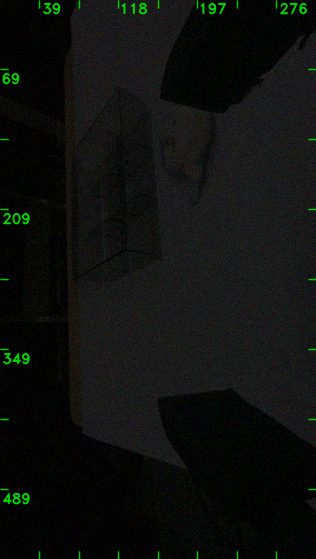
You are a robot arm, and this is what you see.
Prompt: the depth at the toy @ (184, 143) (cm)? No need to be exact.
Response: 23

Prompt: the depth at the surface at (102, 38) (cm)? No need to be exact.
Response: 46

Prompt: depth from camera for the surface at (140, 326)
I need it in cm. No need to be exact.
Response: 31

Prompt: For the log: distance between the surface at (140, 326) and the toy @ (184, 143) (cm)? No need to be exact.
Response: 18

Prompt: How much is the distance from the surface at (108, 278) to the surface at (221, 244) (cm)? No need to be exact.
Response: 17

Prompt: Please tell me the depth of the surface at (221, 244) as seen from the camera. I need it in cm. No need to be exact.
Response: 23

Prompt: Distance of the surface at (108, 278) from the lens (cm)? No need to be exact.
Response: 36

